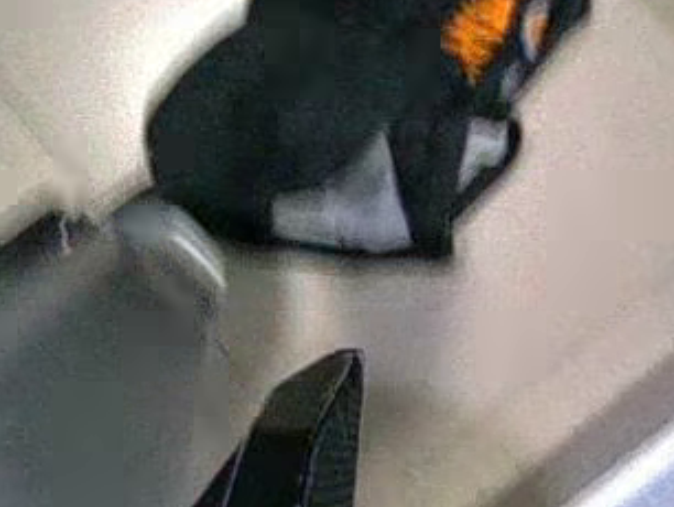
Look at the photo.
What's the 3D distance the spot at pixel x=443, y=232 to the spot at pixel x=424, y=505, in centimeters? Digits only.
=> 21.1
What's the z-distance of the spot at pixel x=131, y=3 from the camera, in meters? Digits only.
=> 0.631
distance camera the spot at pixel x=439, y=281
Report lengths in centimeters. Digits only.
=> 64.8
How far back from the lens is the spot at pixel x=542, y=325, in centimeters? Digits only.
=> 66.5
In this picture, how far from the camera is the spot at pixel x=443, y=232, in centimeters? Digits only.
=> 62.9
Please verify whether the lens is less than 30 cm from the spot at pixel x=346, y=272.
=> No
